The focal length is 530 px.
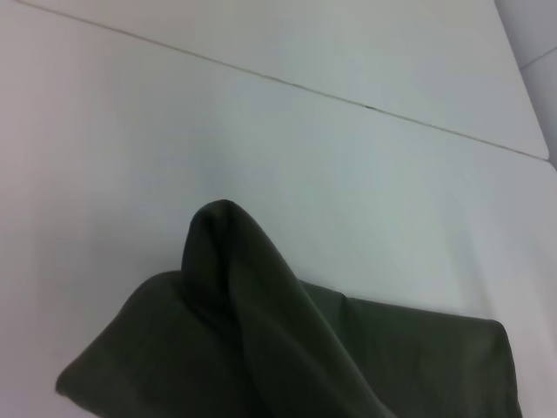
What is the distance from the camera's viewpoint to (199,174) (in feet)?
1.291

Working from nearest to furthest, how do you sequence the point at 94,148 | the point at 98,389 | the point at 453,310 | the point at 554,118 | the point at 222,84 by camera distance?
1. the point at 98,389
2. the point at 94,148
3. the point at 222,84
4. the point at 453,310
5. the point at 554,118

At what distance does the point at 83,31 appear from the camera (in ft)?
1.231

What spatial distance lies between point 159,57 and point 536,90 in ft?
2.479

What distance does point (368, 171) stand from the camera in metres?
0.535

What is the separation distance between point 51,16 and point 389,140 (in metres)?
0.356

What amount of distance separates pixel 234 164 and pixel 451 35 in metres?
0.526

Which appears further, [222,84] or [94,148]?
[222,84]

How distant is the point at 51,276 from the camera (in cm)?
30.1

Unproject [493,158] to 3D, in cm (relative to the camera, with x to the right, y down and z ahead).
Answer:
(30.1, -7.3, 73.2)

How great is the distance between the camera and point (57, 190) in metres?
0.321

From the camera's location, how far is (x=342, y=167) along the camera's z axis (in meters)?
0.509

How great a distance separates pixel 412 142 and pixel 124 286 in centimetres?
40.1

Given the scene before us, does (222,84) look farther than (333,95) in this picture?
No

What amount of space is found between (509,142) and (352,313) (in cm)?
50.3

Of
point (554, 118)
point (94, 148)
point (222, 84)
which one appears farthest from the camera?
point (554, 118)

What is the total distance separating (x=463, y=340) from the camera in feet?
1.602

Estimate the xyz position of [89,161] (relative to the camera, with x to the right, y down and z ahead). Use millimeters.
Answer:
(-117, -33, 341)

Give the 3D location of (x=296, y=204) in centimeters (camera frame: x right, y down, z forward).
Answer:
(2.0, -0.7, 45.0)

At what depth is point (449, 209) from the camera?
1.993 ft

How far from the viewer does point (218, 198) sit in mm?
396

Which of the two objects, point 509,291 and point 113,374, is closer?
point 113,374

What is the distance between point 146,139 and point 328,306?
0.185m
